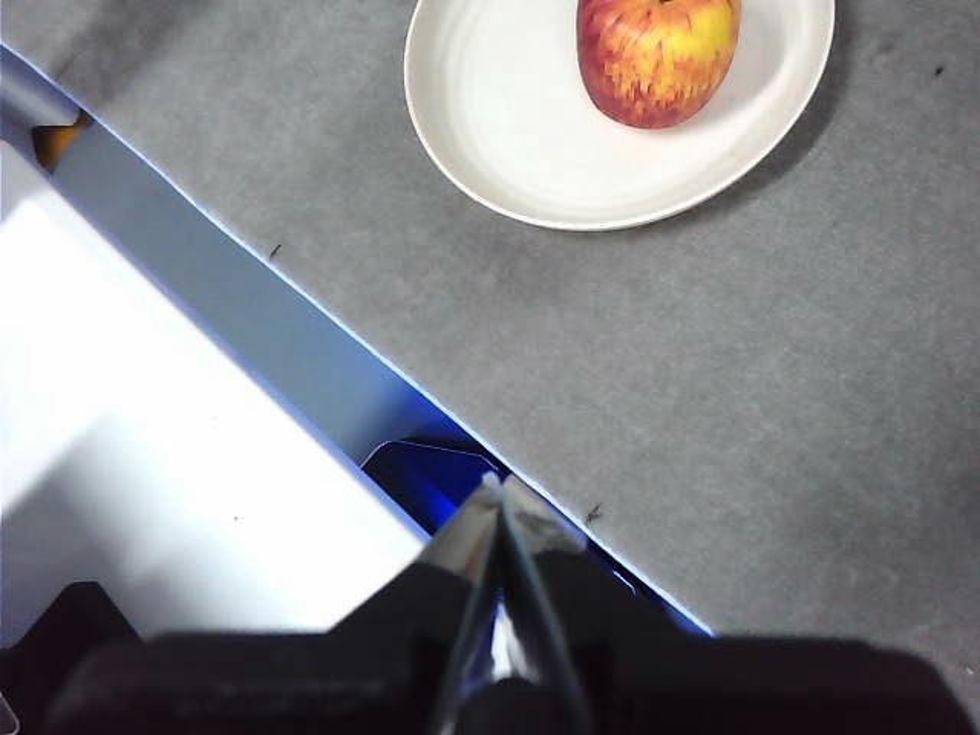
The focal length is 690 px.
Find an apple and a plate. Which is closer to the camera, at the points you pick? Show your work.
Apple: pixel (659, 52), depth: about 27.3 cm
Plate: pixel (521, 124), depth: about 35.2 cm
Comparison: 27.3 < 35.2
Closer: apple
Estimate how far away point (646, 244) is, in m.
0.324
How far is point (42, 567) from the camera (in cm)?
36.7
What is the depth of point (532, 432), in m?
0.317
